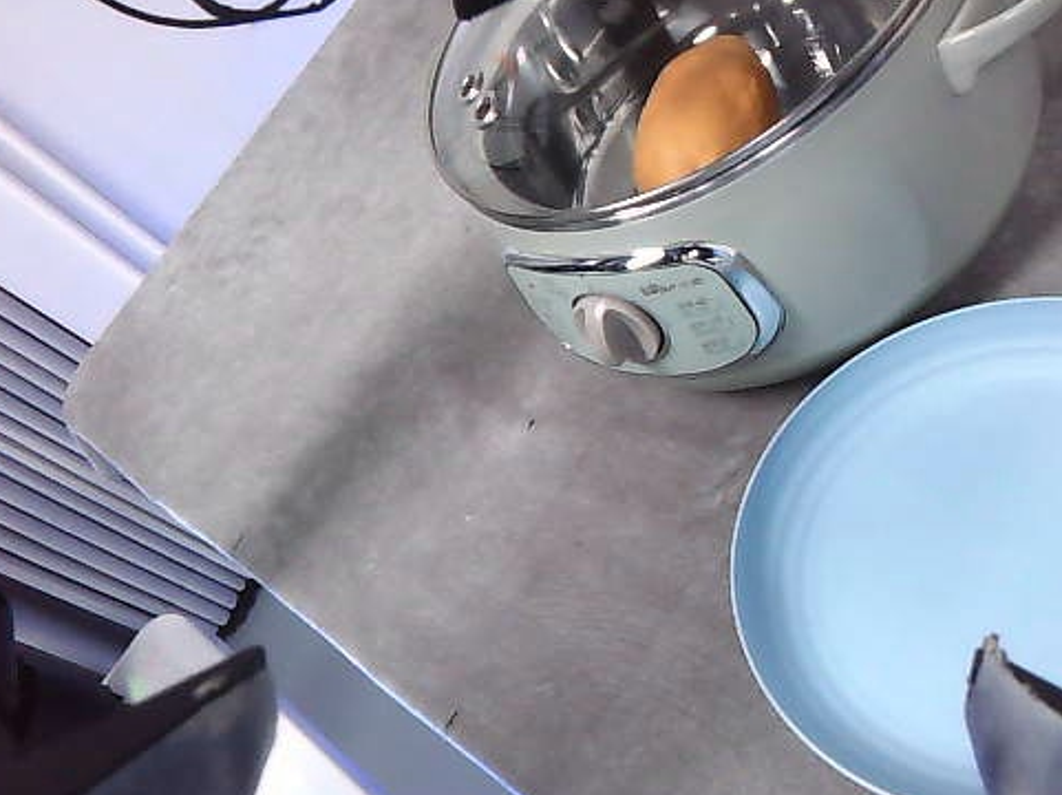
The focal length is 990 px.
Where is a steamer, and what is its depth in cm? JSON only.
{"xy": [829, 221], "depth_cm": 36.4}
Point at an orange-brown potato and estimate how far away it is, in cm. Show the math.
Position in the image: (701, 107)
Edges: (634, 144), (764, 69)
Apparent size = sqrt((764 - 634)^2 + (144 - 69)^2) = 150 px
Real size ≈ 6.2 cm
Depth = focal length * real size / apparent size = 990 * 6.2 / 150 = 40.9 cm
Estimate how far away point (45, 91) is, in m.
1.285
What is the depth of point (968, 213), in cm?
39.2
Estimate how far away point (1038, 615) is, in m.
0.355
